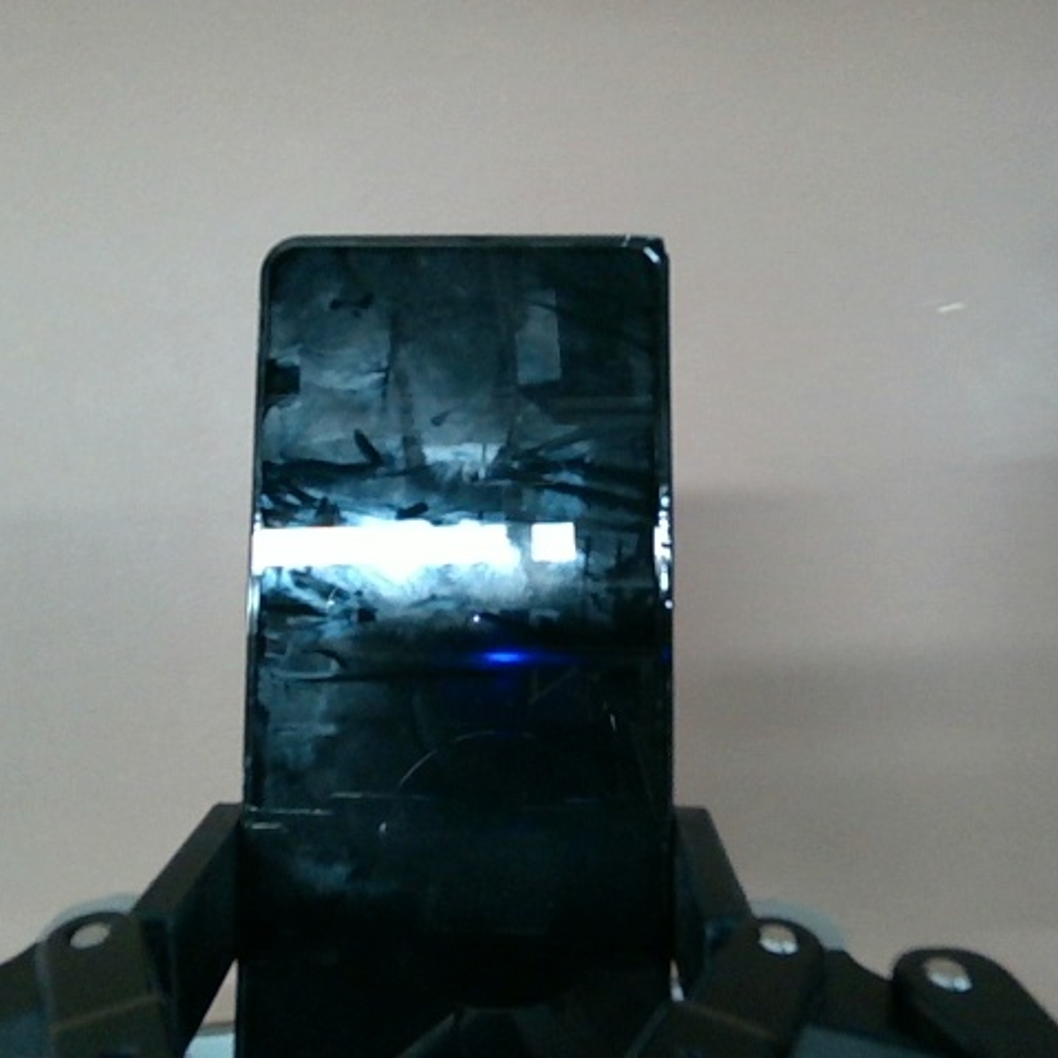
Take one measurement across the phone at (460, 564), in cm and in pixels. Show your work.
True size: about 12.6 cm
Endpoints: (454, 1007), (465, 238)
Size in the image = sqrt((465 - 454)^2 + (1007 - 238)^2) = 769 px
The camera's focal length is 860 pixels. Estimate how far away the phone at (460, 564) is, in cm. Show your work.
Distance from the camera = focal length * true size / size in the image = 860 * 12.6 / 769 = 14.1 cm
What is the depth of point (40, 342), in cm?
37.8
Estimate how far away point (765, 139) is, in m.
0.379
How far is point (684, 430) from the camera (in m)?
0.381
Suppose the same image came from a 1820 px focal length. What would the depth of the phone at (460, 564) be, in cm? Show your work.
Distance from the camera = focal length * true size / size in the image = 1820 * 12.6 / 769 = 29.8 cm
